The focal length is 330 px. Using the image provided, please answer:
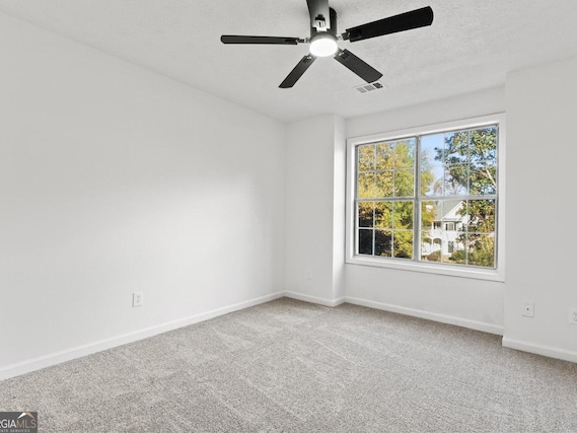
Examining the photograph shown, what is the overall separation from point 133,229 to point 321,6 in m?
2.38

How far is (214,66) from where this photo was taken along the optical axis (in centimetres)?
301

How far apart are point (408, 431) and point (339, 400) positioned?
1.49ft

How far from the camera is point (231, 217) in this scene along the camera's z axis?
3.99 metres

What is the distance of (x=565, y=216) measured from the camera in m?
2.68

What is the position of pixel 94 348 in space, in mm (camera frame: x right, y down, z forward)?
(-1591, 1084, 2769)

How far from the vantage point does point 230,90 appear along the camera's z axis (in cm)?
358

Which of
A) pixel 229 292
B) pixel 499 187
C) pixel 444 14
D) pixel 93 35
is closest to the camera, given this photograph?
pixel 444 14

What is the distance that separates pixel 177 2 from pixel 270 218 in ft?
9.17

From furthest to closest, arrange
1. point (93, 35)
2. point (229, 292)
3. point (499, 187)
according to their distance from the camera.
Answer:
point (229, 292) > point (499, 187) > point (93, 35)

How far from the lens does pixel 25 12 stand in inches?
91.5

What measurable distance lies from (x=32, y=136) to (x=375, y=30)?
8.13ft

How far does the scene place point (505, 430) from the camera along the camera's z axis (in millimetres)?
1796

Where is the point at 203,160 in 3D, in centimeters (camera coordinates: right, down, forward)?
(-93, -61, 364)

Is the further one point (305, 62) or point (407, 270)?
point (407, 270)

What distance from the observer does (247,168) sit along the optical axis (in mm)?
4177

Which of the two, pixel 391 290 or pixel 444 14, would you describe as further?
pixel 391 290

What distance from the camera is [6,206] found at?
235 cm

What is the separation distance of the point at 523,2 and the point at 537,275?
2125 millimetres

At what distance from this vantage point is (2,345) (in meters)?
2.33

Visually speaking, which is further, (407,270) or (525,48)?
(407,270)

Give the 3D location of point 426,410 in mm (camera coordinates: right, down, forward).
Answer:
(843, 1183, 1996)

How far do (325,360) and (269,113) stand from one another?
9.97 ft
